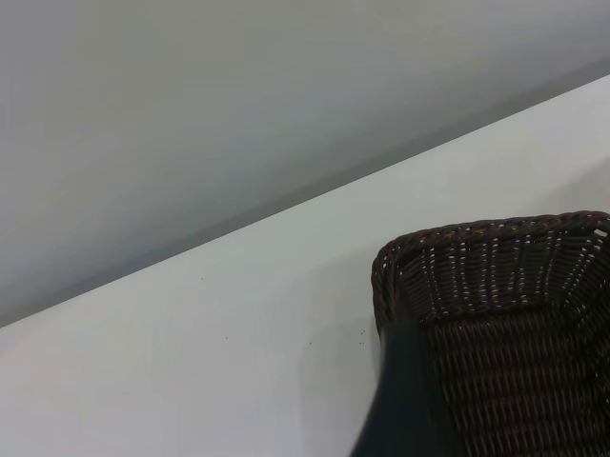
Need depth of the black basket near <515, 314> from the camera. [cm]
approximately 50.4cm
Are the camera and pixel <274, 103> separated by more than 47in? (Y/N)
N
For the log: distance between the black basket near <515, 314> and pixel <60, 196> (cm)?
approximately 43.8cm
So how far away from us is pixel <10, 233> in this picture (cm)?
approximately 58.6cm
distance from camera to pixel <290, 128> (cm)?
approximately 62.2cm
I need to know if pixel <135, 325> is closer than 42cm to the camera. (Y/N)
N
